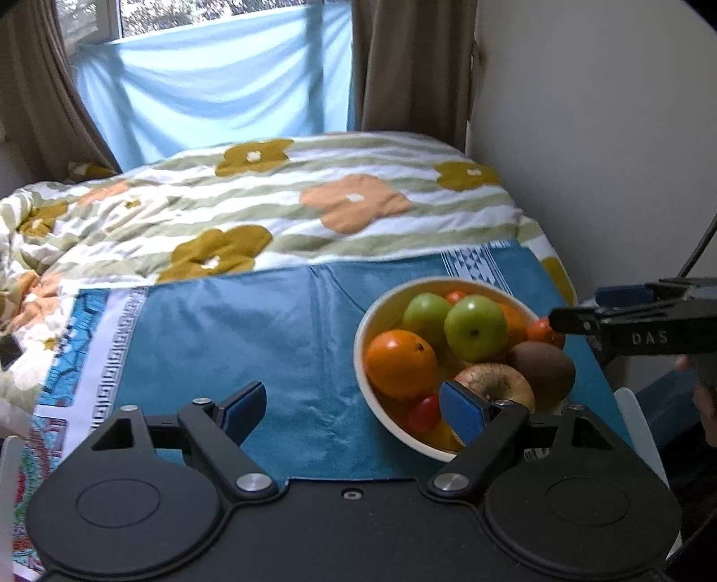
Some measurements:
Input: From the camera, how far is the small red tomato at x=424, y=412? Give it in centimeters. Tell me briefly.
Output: The estimated depth of the small red tomato at x=424, y=412 from the camera is 25.0 cm.
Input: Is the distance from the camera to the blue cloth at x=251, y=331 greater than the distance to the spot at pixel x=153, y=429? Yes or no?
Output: Yes.
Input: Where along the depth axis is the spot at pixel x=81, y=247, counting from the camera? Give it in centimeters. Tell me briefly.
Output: The range from the camera to the spot at pixel x=81, y=247 is 77.1 cm.
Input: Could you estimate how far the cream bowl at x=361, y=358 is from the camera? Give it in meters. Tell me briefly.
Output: In camera coordinates, the cream bowl at x=361, y=358 has a depth of 0.281 m.
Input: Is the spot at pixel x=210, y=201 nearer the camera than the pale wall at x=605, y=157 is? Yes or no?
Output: No.
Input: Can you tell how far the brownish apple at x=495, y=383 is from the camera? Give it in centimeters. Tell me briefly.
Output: The brownish apple at x=495, y=383 is at a depth of 22.6 cm.
